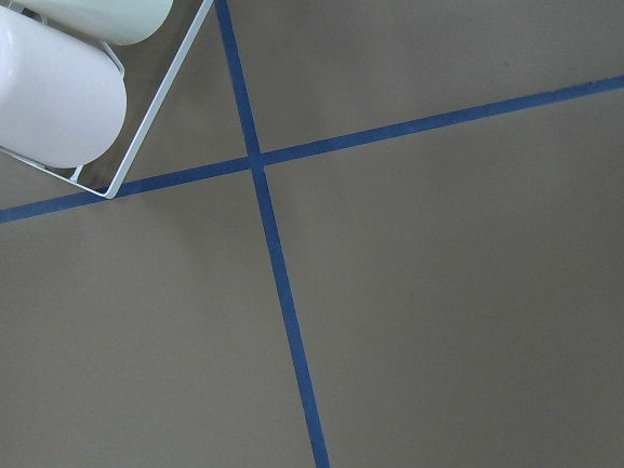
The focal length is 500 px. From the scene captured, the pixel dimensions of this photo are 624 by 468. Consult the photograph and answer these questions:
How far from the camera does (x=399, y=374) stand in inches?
14.68

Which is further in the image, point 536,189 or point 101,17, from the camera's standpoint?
point 536,189

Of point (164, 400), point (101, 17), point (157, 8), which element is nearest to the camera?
point (101, 17)

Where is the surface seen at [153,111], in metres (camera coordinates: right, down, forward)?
(-0.119, -0.092, 0.375)

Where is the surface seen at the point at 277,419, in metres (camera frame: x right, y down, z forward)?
(-0.025, 0.136, 0.368)

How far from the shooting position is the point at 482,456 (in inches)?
14.59

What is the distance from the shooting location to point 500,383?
1.229 feet

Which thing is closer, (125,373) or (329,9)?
(125,373)

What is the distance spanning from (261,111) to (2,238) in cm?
21.5

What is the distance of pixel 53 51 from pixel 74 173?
0.146 m

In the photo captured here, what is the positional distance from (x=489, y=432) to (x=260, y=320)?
0.188 meters

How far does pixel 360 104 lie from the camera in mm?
387

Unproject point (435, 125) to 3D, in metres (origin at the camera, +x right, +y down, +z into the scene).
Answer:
(0.094, -0.083, 0.387)

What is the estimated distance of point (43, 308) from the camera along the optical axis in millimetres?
368

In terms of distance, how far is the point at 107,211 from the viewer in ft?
1.228

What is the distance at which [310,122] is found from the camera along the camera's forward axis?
0.384 m

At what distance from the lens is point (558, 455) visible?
0.372 meters

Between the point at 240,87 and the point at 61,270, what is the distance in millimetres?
193

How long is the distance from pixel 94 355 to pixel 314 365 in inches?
6.36

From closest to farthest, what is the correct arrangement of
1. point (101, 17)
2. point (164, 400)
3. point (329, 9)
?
point (101, 17) < point (164, 400) < point (329, 9)

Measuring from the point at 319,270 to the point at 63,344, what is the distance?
196 millimetres

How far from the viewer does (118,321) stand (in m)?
0.369

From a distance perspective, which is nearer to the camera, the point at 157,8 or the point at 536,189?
the point at 157,8
